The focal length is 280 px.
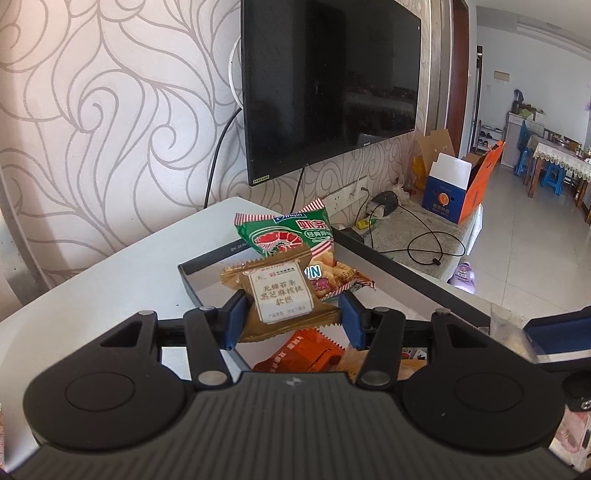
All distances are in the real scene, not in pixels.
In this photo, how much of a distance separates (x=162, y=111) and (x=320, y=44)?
0.374m

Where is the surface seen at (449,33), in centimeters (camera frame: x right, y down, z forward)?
(101.4, -129.8, 124.4)

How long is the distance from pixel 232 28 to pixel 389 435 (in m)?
0.628

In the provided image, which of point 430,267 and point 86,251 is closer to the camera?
point 86,251

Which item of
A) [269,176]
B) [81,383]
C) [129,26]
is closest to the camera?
[81,383]

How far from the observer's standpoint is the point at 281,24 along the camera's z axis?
42.7cm

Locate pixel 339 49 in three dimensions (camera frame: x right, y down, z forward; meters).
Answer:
(0.111, -0.453, 0.573)

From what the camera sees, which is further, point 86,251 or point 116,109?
point 86,251

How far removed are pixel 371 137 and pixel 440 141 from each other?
0.689m

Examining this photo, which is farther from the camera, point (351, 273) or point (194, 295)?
point (351, 273)

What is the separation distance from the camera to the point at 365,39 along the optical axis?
63.0 cm

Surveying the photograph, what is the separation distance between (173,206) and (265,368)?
426 millimetres

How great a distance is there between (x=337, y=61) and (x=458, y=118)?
239.9 centimetres

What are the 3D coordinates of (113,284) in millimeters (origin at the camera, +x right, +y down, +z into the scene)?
(-229, 66, 289)

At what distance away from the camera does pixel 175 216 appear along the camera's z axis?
53.0 cm

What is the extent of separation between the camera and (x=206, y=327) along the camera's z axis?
0.291 ft

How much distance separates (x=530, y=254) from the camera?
1679 millimetres

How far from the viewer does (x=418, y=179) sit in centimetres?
136.0

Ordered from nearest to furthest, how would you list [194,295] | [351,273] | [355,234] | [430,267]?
[194,295] < [351,273] < [430,267] < [355,234]

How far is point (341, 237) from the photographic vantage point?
31.2 centimetres

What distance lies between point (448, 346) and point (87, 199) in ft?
1.697

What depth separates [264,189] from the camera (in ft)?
2.275

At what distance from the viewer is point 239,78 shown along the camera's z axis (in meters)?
0.514
